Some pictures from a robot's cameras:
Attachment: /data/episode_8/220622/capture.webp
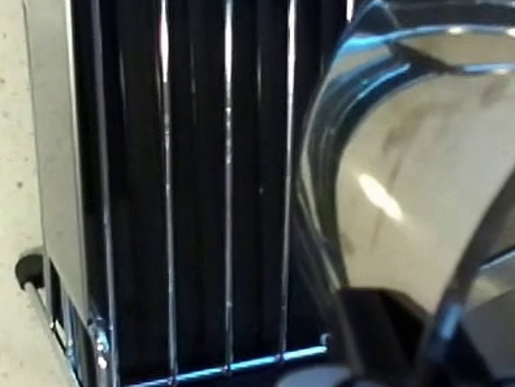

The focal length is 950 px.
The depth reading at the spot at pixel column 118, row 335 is thirty-nine centimetres.
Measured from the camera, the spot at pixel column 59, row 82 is thirty centimetres away.
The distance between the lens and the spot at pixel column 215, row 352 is forty-one centimetres.
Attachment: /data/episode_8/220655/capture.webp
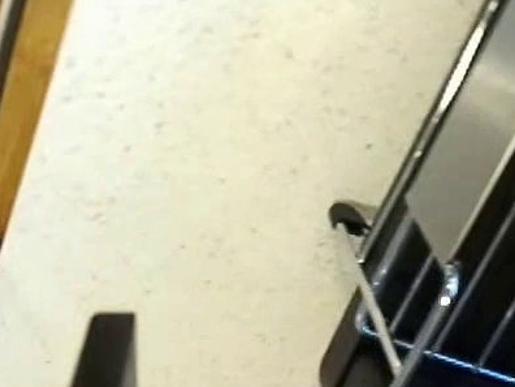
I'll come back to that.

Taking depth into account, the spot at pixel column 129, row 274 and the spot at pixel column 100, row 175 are six centimetres apart.
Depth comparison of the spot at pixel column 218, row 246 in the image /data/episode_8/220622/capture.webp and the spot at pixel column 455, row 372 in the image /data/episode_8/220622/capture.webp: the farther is the spot at pixel column 218, row 246 in the image /data/episode_8/220622/capture.webp.
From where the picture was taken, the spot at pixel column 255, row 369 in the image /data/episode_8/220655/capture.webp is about fifty-eight centimetres away.
